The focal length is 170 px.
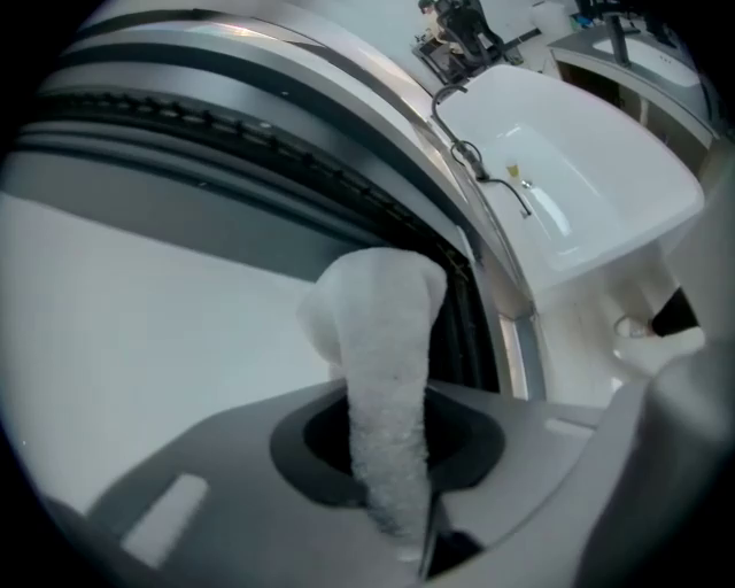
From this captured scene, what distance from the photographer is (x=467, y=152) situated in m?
0.500

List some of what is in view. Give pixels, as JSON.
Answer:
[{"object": "sink", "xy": [574, 171]}, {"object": "cloth", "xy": [380, 310]}]

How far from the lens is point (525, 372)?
0.510 m

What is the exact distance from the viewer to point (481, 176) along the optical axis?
491mm

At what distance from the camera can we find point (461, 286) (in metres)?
0.127

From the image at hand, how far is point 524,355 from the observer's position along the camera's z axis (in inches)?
21.11
